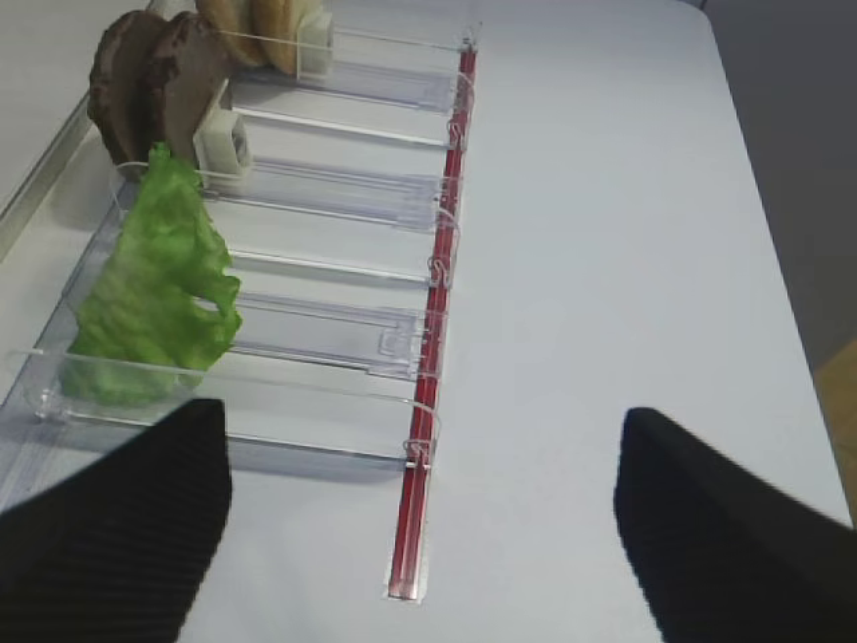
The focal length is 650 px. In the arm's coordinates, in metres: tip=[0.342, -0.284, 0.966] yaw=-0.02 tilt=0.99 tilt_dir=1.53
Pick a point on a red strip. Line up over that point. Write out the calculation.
Red strip: pixel (437, 361)
Spot straight below the gripper: (410, 611)
Offset right in the picture ≈ 0.012 m
Offset up in the picture ≈ 0.116 m
Picture right, in the arm's axes = (cos(yaw), sin(yaw)) = (cos(-0.02), sin(-0.02)) = (1.000, -0.020)
Picture up, in the arm's axes = (-sin(yaw), cos(yaw)) = (0.020, 1.000)
Move = offset right · picture right + offset up · picture up = 0.012 · (1.000, -0.020) + 0.116 · (0.020, 1.000) = (0.014, 0.116) m
New position = tip + move = (0.342, -0.284) + (0.014, 0.116) = (0.356, -0.168) m
Length of the move = √(0.014² + 0.116²) = 0.117 m
Already lined up (within 0.02 m)? 0.117 ≥ 0.02, so no
